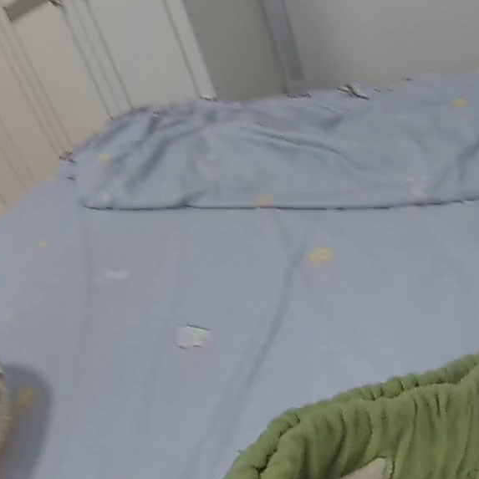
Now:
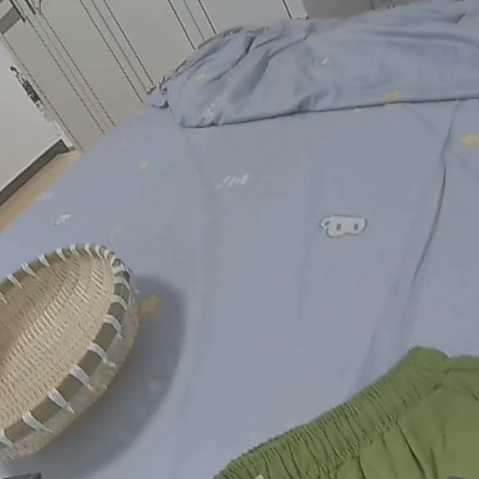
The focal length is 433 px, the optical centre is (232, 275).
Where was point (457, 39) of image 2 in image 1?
[328, 148]
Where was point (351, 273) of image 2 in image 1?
[190, 387]
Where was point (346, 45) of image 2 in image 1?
[232, 143]
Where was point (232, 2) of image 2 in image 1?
[147, 76]
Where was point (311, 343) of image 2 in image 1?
[147, 451]
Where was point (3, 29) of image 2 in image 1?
out of view
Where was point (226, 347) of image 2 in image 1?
[80, 447]
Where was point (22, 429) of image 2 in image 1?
out of view
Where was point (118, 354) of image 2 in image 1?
out of view
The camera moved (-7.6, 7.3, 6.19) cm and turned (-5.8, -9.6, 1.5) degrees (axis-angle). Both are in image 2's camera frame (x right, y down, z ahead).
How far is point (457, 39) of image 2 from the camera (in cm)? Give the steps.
Same point in image 1: (328, 148)
Lens distortion: too large to triangulate
Depth by eye ≈ 53.4 cm
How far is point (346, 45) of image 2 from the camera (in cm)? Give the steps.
Same point in image 1: (232, 143)
Lens distortion: too large to triangulate
Depth by eye ≈ 68.2 cm
